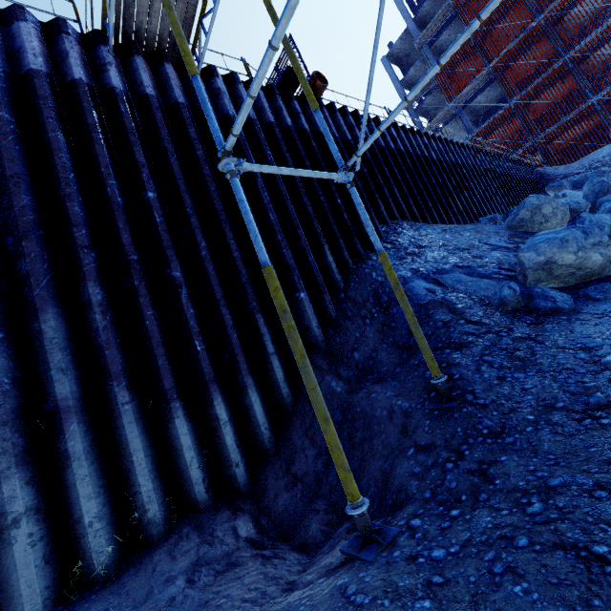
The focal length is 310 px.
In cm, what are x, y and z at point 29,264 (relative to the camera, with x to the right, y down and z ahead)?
(-312, -46, 345)

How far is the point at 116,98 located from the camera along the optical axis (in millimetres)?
4844

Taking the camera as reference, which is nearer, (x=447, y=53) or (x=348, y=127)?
(x=447, y=53)

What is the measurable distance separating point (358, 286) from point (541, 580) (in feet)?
16.1

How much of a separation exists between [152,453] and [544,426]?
151 inches

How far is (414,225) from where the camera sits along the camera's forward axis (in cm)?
784

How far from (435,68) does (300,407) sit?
4.14m

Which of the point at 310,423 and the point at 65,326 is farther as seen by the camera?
the point at 310,423

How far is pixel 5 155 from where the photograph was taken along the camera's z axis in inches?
146

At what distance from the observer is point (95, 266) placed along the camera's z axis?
383 centimetres

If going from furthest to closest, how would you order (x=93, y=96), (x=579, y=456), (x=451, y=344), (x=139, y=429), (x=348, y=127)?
(x=348, y=127) > (x=93, y=96) > (x=451, y=344) > (x=139, y=429) > (x=579, y=456)

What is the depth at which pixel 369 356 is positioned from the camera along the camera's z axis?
15.9 ft

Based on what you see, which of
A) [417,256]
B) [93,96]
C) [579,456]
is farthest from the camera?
[417,256]

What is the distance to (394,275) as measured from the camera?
3.30 metres

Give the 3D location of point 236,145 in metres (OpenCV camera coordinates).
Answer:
(-1.36, -3.13, 5.98)

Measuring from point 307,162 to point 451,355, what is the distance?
5.26 meters

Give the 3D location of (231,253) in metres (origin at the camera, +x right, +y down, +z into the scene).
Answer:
(-1.20, -0.84, 4.96)

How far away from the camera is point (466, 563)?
61.4 inches

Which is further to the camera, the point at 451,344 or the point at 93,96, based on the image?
the point at 93,96

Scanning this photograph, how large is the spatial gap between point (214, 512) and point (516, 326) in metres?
4.23

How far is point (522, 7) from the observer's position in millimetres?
24531

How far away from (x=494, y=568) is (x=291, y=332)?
1.69 metres

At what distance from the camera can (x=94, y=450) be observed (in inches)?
128
